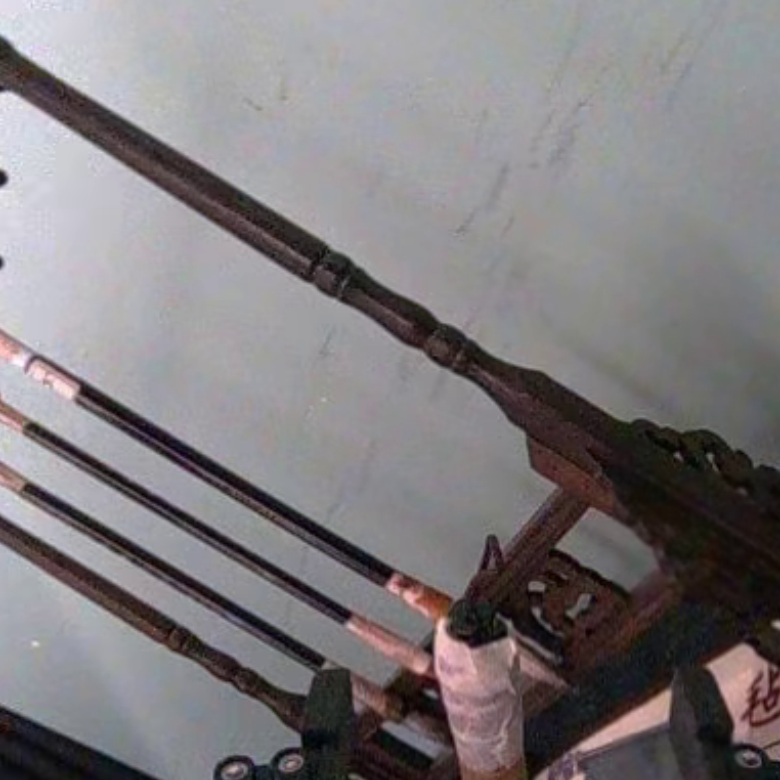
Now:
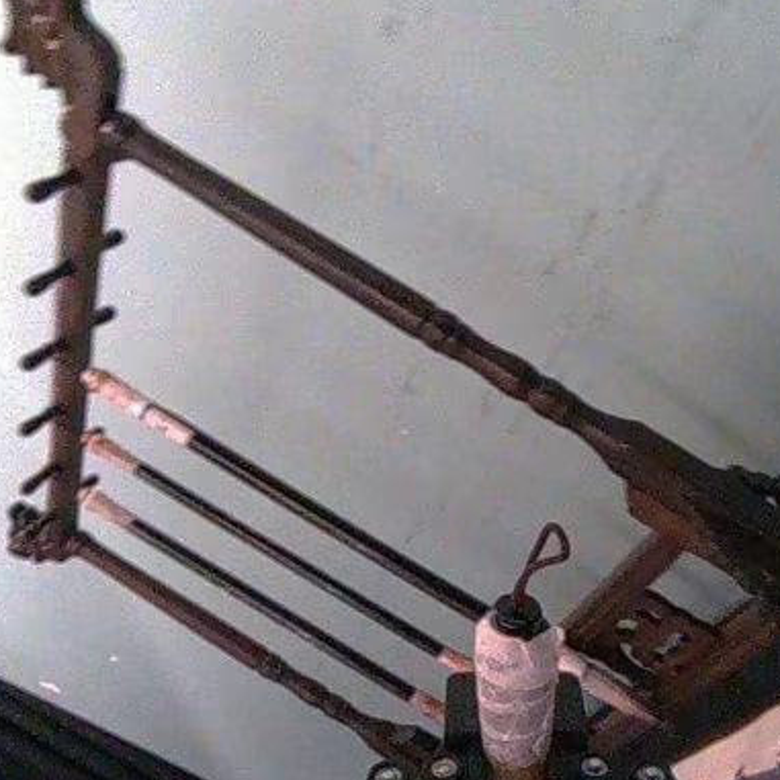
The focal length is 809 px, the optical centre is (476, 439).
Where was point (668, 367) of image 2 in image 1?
[585, 328]
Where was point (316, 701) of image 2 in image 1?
[227, 675]
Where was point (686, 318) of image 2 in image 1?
[603, 277]
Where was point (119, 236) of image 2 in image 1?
[1, 178]
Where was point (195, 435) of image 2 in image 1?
[82, 388]
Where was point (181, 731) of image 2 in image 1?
[104, 715]
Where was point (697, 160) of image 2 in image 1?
[610, 110]
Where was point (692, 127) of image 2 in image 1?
[605, 75]
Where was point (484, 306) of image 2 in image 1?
[398, 263]
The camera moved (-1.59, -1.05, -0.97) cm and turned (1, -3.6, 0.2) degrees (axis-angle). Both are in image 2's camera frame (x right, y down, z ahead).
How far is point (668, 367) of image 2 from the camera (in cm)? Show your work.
In image 1: (585, 328)
Lens distortion: small
Corrected for the turn = (585, 328) rotated by (-1, 3.6, -0.2) degrees = (637, 341)
Disparity in x = 637 - 668 = -31 px
Pixels from centre = 637 - 476 = 161 px
Depth = (focal length * move right - pixels from centre * move ahead) / disparity = (809 * (-1.59) - 161 * (-0.97)) / (-31) = (-1286.31 - (-156.17)) / (-31) = -1130.14 / (-31) = 36.5 cm
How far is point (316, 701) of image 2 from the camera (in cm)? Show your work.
In image 1: (227, 675)
Lens distortion: small
Corrected for the turn = (227, 675) rotated by (-1, 3.6, -0.2) degrees = (281, 687)
Disparity in x = 281 - 316 = -35 px
Pixels from centre = 281 - 476 = -195 px
Depth = (focal length * move right - pixels from centre * move ahead) / disparity = (809 * (-1.59) - (-195) * (-0.97)) / (-35) = (-1286.31 - 189.15) / (-35) = -1475.46 / (-35) = 42.2 cm
